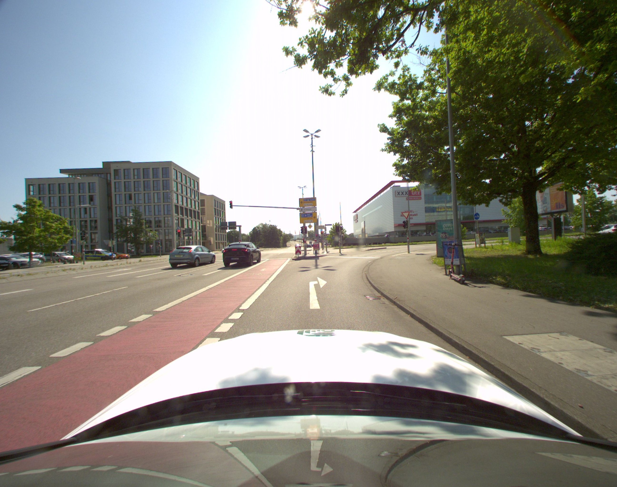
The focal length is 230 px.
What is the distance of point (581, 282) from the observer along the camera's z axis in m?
5.56

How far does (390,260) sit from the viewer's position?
1509 centimetres

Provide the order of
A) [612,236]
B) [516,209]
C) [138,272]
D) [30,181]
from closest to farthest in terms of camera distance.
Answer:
[612,236]
[138,272]
[516,209]
[30,181]

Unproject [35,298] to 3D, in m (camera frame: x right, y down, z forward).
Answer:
(-8.57, 1.72, 7.13)

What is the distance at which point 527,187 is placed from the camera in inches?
494

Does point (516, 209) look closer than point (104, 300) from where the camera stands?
No

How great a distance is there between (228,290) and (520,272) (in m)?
9.34

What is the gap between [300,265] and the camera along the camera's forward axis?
15.7m

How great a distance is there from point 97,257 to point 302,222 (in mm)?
37515

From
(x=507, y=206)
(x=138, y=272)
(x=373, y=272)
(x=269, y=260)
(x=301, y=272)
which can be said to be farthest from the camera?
(x=269, y=260)

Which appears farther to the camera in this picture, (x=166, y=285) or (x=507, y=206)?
(x=507, y=206)

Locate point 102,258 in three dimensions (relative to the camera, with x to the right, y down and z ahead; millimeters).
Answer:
(-35215, 2697, 38661)

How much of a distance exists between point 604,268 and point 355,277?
7.06 metres

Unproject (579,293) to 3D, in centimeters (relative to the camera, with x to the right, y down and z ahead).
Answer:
(557, 105, 482)

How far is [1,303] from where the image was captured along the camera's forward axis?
6.53 meters

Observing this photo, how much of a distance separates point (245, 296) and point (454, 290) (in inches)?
231

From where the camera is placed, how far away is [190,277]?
11020 millimetres

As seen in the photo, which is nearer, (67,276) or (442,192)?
(67,276)

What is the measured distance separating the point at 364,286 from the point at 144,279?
10.3 meters

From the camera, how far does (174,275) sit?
1214 cm

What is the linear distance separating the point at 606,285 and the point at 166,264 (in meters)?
23.2

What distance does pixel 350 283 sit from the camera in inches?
342

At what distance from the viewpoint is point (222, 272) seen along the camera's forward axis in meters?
12.8
